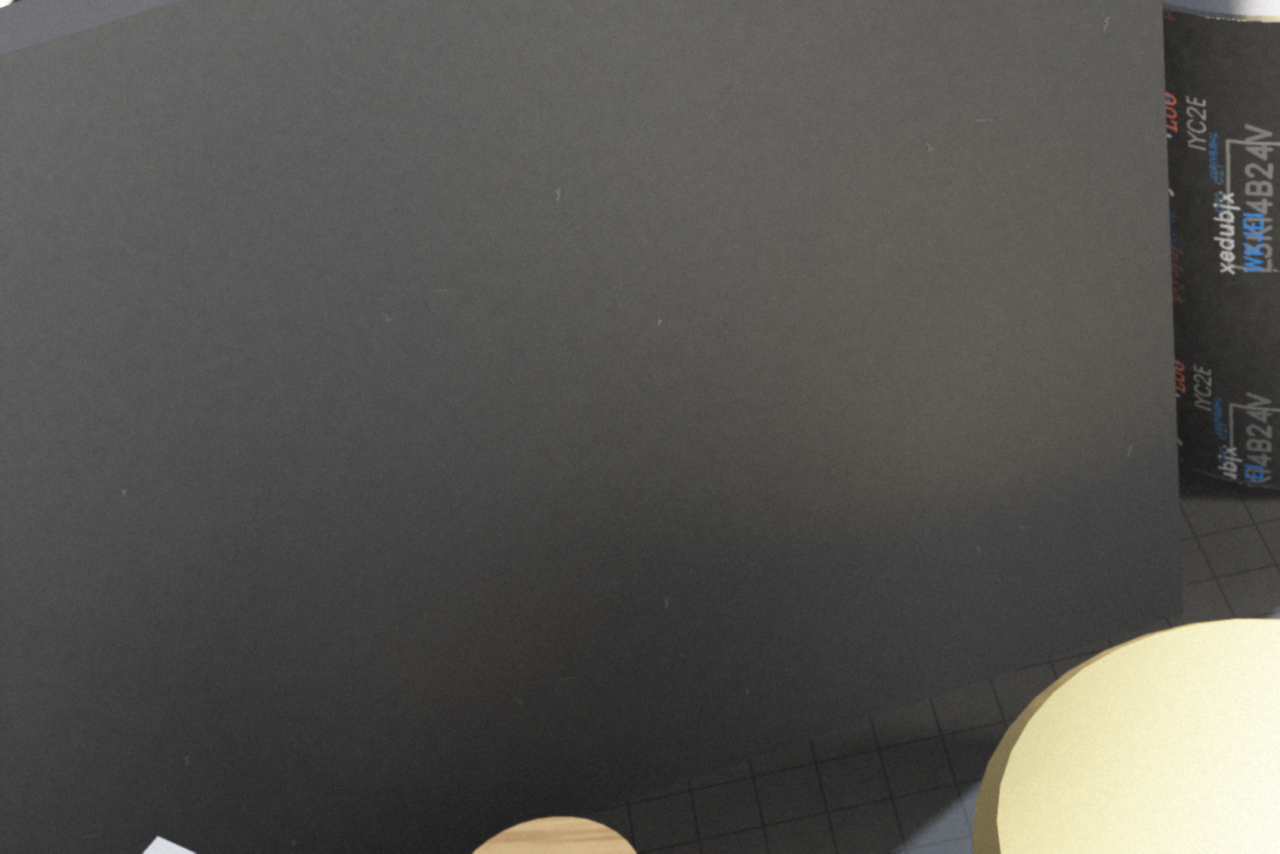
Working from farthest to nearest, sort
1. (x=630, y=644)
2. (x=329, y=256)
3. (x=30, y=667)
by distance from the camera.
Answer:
(x=630, y=644) > (x=30, y=667) > (x=329, y=256)

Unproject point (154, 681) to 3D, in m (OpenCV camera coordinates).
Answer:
(-0.076, 0.040, 0.320)

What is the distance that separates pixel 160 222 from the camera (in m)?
0.273

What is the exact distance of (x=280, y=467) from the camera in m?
0.302

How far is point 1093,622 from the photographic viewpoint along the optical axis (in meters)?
0.368

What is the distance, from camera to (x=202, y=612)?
0.315 meters

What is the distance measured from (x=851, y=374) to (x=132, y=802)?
0.449ft

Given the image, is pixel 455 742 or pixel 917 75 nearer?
pixel 917 75

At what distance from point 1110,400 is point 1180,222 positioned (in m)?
0.042

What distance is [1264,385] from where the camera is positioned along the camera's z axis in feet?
1.218

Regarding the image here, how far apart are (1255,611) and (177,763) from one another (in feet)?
0.630

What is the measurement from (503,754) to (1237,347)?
0.493 feet

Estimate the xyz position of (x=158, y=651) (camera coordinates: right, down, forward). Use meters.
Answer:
(-0.075, 0.035, 0.317)

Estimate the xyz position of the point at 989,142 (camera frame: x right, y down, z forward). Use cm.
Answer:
(5.1, -4.2, 29.9)

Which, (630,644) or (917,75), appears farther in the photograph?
(630,644)

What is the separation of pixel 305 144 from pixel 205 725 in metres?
0.106

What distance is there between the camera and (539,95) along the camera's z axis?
276mm

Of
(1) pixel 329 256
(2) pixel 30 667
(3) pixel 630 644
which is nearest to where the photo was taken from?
(1) pixel 329 256

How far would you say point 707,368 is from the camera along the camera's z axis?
31.1 centimetres

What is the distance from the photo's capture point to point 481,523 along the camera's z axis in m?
0.318

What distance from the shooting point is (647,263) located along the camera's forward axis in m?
0.297

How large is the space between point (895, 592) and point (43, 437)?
145 mm

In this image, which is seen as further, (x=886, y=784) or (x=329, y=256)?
(x=886, y=784)
